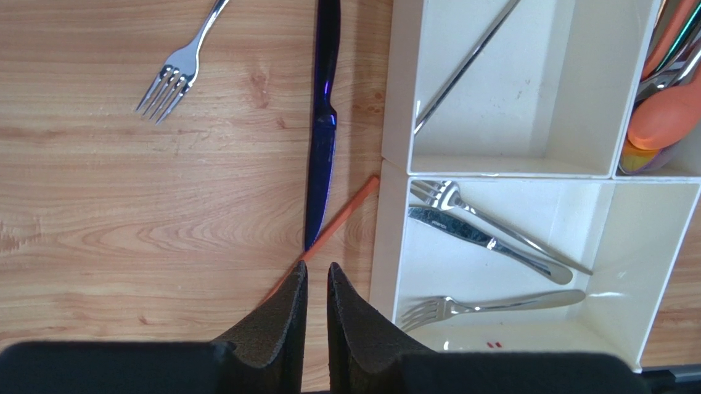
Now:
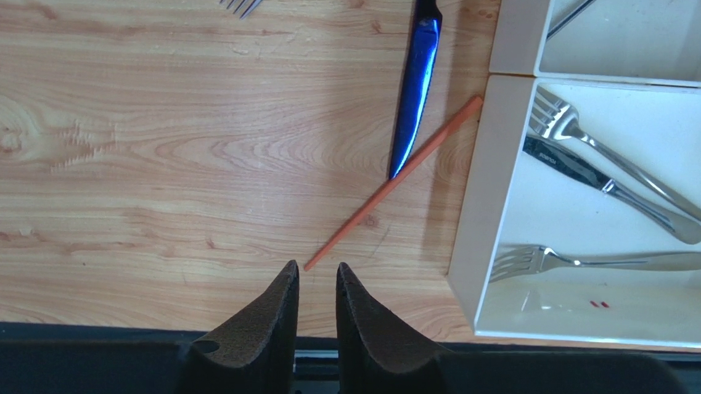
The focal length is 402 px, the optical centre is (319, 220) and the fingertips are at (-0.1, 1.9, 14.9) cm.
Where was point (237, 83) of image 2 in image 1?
[158, 176]
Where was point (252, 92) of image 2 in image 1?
[173, 183]
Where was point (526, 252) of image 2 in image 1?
[432, 303]
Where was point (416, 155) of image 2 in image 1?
[327, 228]
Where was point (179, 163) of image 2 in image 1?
[106, 249]
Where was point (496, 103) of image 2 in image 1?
[388, 182]
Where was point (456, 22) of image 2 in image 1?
[350, 116]
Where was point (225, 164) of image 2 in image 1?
[151, 247]
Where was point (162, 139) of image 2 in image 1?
[88, 228]
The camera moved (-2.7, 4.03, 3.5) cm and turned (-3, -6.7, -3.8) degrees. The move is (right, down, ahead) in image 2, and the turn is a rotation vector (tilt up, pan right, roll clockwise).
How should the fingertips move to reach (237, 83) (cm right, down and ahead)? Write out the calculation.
In image 1: (158, 176)
Lens distortion: small
Without the rotation = (158, 176) rotated by (3, 6.7, 3.8) degrees = (213, 148)
Parallax in y = 148 - 83 = 65 px
Pixels from centre = 148 - 220 = -72 px
Depth = (focal length * move down - pixels from centre * move ahead) / parallax = (402 * 4.03 - (-72) * 3.5) / 65 = (1620.06 - (-252)) / 65 = 1872.06 / 65 = 28.8 cm
Right of the camera = (x - centre x) * depth / focal length = (237 - 319) * 28.8 / 402 = -5.9 cm
Down from the camera = (y - centre y) * depth / focal length = (83 - 220) * 28.8 / 402 = -9.8 cm
From the fingertips = (right, down, depth) - fingertips = (-5.9, -9.8, 28.8) - (-0.1, 1.9, 14.9) = (-5.8, -11.7, 13.9) cm
Between the fingers? no
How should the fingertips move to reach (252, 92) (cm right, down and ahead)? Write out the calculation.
In image 1: (173, 183)
Lens distortion: small
Without the rotation = (173, 183) rotated by (3, 6.7, 3.8) degrees = (227, 155)
Parallax in y = 155 - 92 = 63 px
Pixels from centre = 155 - 220 = -65 px
Depth = (focal length * move down - pixels from centre * move ahead) / parallax = (402 * 4.03 - (-65) * 3.5) / 63 = (1620.06 - (-227.5)) / 63 = 1847.56 / 63 = 29.3 cm
Right of the camera = (x - centre x) * depth / focal length = (252 - 319) * 29.3 / 402 = -4.9 cm
Down from the camera = (y - centre y) * depth / focal length = (92 - 220) * 29.3 / 402 = -9.3 cm
From the fingertips = (right, down, depth) - fingertips = (-4.9, -9.3, 29.3) - (-0.1, 1.9, 14.9) = (-4.8, -11.2, 14.4) cm
Between the fingers? no
